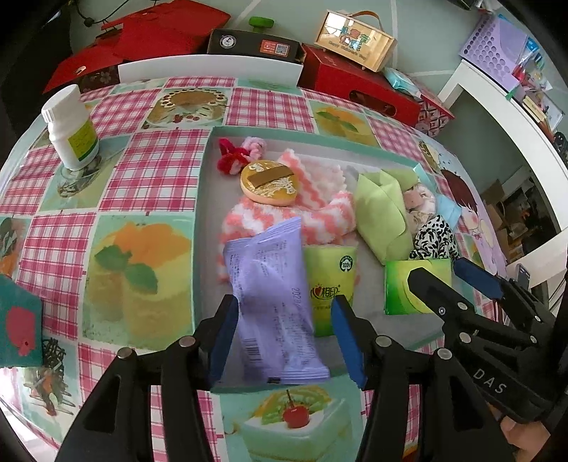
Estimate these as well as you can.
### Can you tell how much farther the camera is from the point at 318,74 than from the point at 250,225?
220 millimetres.

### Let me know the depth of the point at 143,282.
146 millimetres.

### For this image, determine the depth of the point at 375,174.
225 millimetres.

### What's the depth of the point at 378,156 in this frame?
256 millimetres.

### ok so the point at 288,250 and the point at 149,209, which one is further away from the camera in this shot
The point at 149,209.

